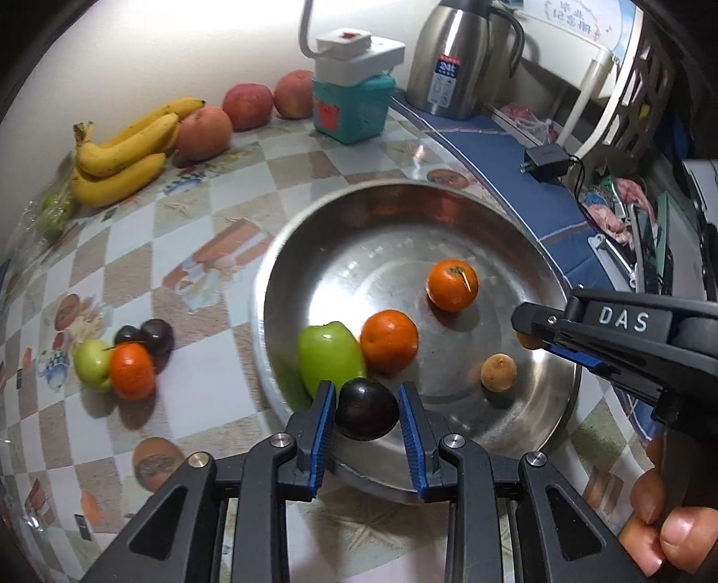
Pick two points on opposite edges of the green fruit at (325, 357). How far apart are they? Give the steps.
True span ≈ 3.4 cm
Edge pixels: (299, 364), (360, 349)
Span in the image = √((360 − 299)² + (364 − 349)²) = 63 px
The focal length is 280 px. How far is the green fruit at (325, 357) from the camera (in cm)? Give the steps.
Depth = focal length × true span / span in the image = 280 × 3.4 / 63 = 15.1 cm
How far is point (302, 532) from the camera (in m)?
0.124
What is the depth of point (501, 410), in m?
0.168
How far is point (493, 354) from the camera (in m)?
0.171
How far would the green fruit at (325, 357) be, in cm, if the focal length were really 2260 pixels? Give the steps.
Depth = focal length × true span / span in the image = 2260 × 3.4 / 63 = 122.0 cm
